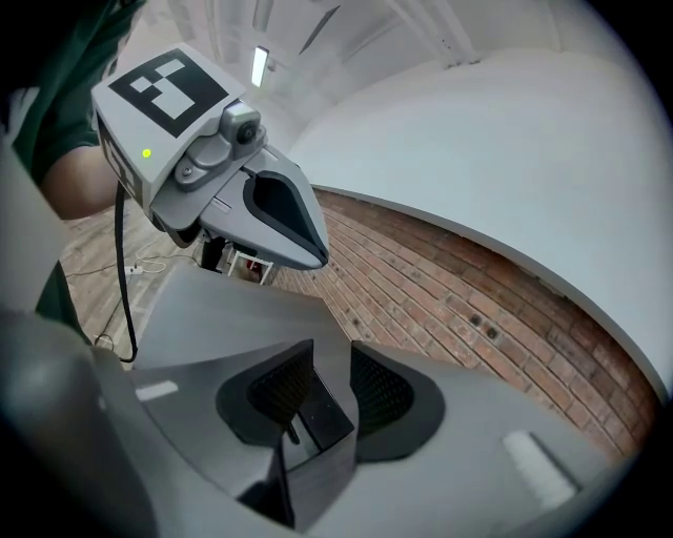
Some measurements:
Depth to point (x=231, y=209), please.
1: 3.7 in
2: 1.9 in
1
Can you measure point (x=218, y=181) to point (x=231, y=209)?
0.9 in
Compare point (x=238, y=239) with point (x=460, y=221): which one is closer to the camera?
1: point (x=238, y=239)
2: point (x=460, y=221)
1
